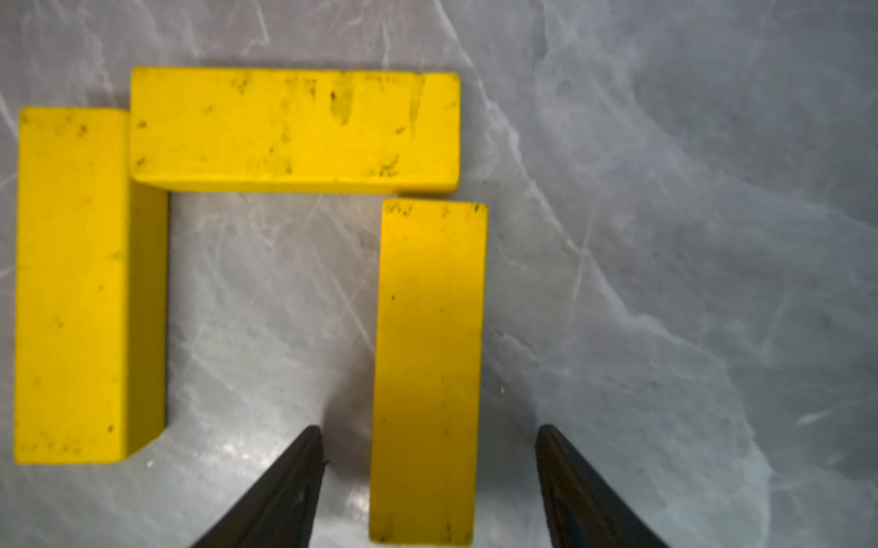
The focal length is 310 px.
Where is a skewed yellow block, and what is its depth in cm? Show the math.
Position in the image: (434, 234)
Opposite edges: (376, 369), (479, 374)
Span in the image = √((479 − 376)² + (374 − 369)²) = 103 px
True span ≈ 2.9 cm
Distance from the camera = focal length × true span ÷ span in the image = 310 × 2.9 ÷ 103 = 8.7 cm
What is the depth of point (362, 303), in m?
0.100
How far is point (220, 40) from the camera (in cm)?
9.8
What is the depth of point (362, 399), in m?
0.100
